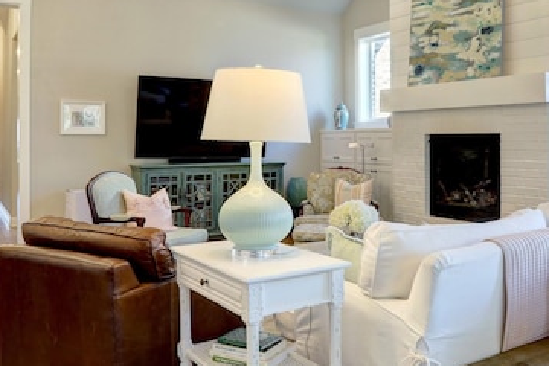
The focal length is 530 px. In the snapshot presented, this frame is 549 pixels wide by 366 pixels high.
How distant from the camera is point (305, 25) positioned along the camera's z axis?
7.23 m

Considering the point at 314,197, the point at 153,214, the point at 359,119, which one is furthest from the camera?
the point at 359,119

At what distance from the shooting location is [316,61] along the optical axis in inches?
289

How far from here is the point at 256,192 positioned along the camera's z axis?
2.11 metres

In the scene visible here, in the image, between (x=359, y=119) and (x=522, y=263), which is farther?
(x=359, y=119)

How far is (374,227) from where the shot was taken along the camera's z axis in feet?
6.96

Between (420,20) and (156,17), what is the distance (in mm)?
3084

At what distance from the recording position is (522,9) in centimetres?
438

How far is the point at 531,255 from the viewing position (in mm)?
2019

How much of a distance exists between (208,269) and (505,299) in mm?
1125

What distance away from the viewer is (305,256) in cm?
208

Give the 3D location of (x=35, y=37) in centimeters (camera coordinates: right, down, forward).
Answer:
(-247, -153, 571)

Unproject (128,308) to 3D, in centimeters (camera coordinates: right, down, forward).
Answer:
(-56, 49, 221)

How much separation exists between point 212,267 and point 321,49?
19.2 ft

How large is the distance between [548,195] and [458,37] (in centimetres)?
173

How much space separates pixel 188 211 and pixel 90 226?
2.87m

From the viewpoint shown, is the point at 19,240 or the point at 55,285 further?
the point at 19,240

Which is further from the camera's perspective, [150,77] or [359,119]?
[359,119]

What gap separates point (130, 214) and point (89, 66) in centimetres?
200

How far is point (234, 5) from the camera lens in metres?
6.74

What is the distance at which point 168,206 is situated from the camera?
517 centimetres

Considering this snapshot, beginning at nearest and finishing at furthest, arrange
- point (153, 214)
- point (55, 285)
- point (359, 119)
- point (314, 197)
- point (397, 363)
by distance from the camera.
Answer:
point (397, 363), point (55, 285), point (153, 214), point (314, 197), point (359, 119)

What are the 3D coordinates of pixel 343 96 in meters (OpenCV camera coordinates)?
(1.01, -1.25, 7.56)
